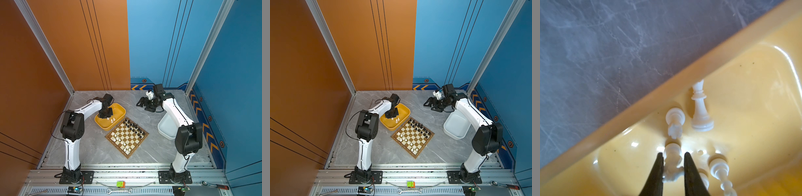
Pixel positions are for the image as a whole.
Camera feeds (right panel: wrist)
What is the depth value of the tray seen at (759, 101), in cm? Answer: 10.0
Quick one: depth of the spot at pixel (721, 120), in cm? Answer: 10.6
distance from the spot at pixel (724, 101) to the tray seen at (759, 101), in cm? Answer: 3.2
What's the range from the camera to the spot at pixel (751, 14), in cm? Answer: 8.7
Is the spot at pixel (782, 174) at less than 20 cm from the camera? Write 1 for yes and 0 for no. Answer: 1
